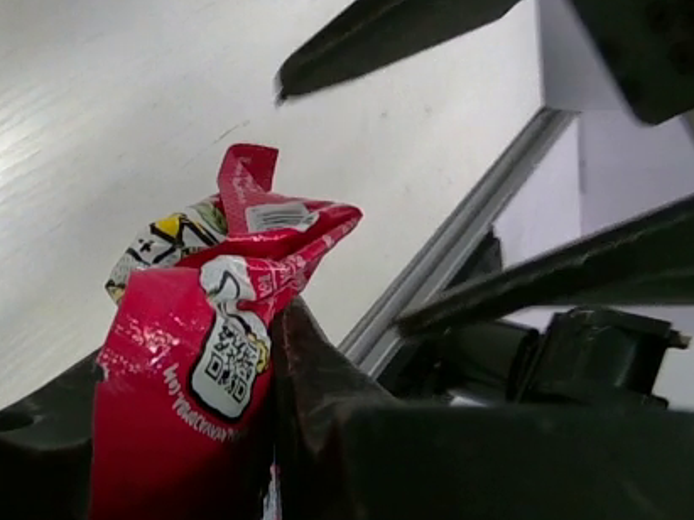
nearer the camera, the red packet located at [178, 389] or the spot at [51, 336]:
The red packet located at [178, 389].
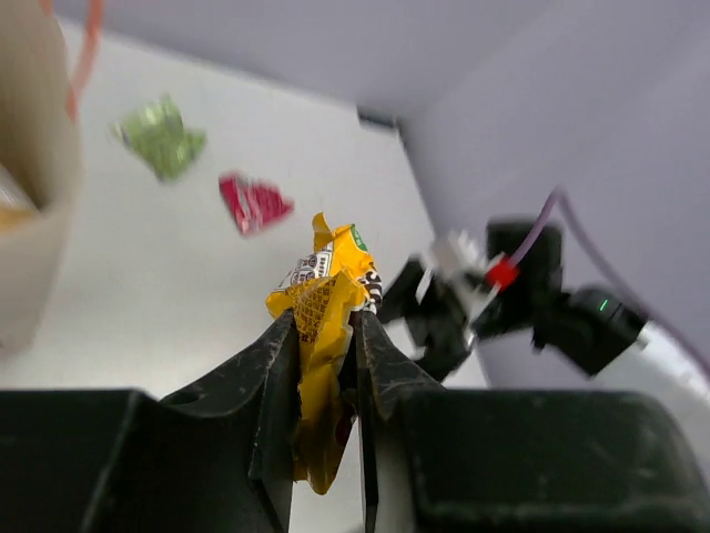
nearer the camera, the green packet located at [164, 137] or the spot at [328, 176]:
The green packet located at [164, 137].
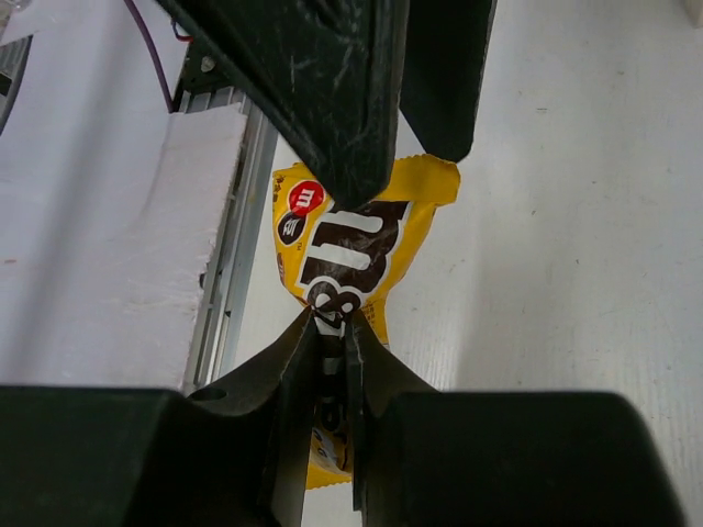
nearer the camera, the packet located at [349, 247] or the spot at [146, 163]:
The packet located at [349, 247].
